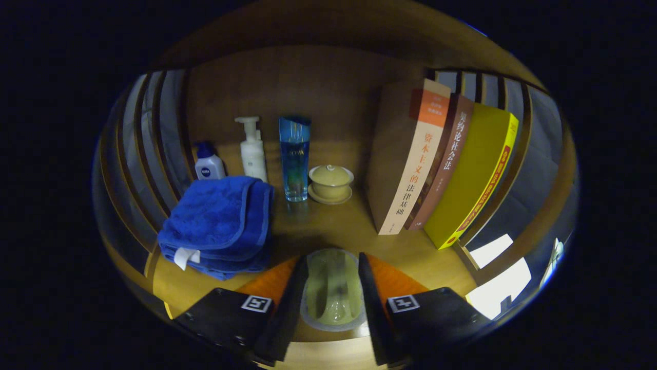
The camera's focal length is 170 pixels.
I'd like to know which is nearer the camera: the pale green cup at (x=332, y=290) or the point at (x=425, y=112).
pale green cup at (x=332, y=290)
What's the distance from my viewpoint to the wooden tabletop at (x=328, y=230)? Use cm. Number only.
29.8
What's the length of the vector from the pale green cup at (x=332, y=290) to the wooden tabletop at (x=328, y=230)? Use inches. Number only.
6.4
